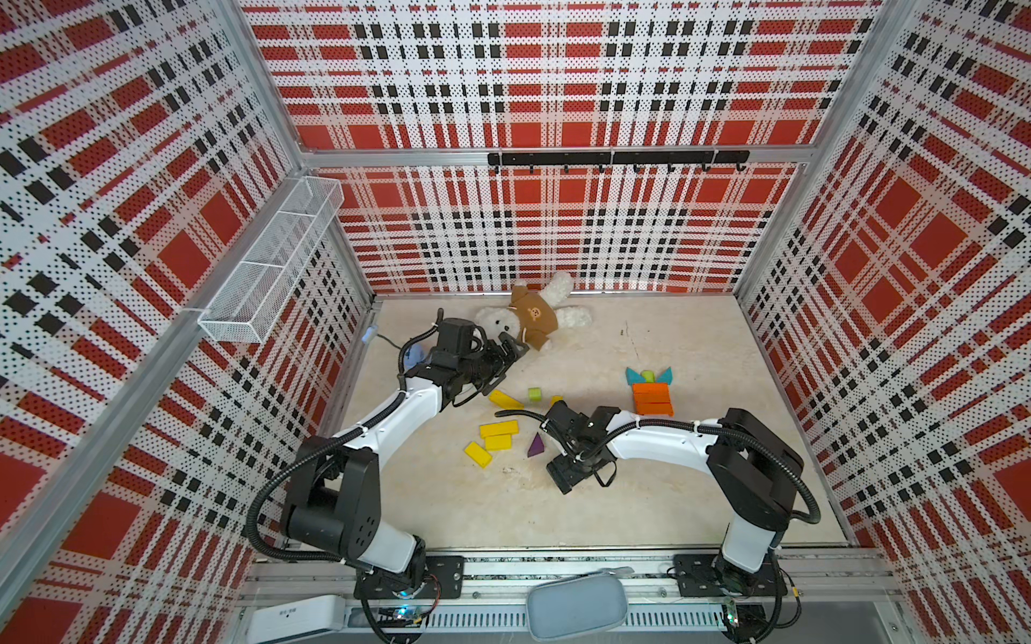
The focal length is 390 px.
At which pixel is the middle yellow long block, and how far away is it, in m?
(504, 428), 0.950 m
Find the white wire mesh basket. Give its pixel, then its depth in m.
(246, 310), 0.693 m
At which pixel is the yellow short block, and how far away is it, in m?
(493, 443), 0.915 m
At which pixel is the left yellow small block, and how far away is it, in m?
(479, 454), 0.906 m
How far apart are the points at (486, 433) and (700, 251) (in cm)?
80.6
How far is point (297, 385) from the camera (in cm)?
92.1
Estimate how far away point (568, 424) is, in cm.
70.1
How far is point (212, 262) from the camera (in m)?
0.69
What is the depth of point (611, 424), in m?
0.63
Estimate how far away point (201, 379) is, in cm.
65.8
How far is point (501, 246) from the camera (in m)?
1.15
